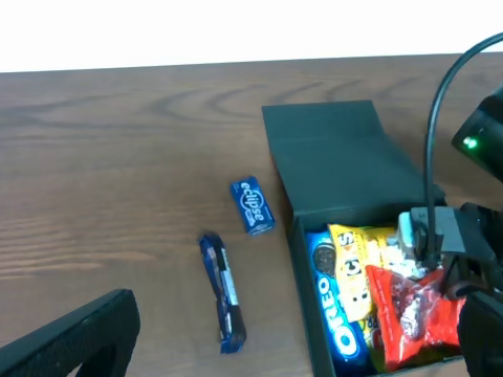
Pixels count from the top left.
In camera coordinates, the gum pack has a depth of 18.0 inches.
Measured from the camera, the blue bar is 15.2 inches away.
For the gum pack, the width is 1.5 inches.
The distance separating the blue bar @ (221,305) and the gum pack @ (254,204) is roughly 5.3 inches.
